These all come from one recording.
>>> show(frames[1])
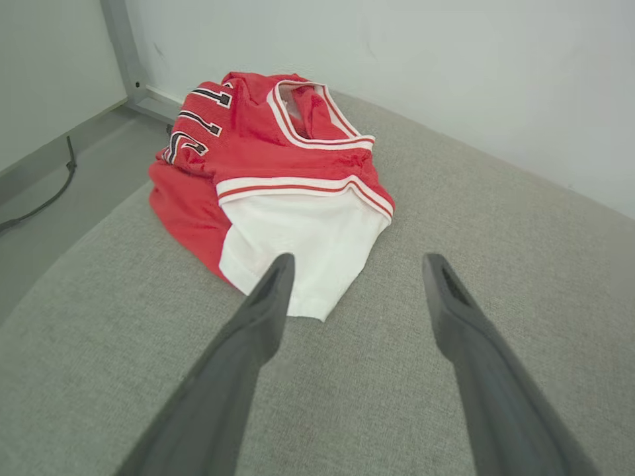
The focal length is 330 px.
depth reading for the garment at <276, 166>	0.276 metres.
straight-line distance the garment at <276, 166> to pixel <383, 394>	0.194 metres.
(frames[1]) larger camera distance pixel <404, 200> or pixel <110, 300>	Pixel <404, 200>.
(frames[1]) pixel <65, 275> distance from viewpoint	0.263 metres.
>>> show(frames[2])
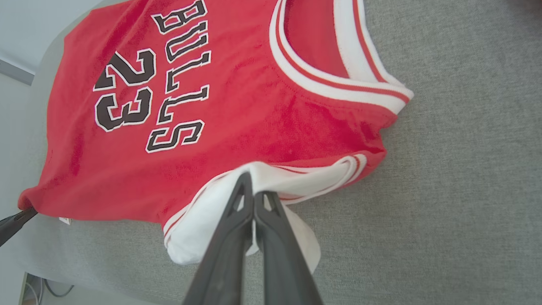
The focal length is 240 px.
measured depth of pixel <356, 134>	0.150 metres.
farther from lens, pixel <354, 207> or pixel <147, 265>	Pixel <147, 265>.
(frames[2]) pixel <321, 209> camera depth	0.164 metres.
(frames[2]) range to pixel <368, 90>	0.146 metres.
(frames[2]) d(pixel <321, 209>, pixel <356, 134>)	0.054 metres.
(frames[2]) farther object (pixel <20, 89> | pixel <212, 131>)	Pixel <20, 89>.
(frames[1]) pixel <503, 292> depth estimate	0.265 metres.
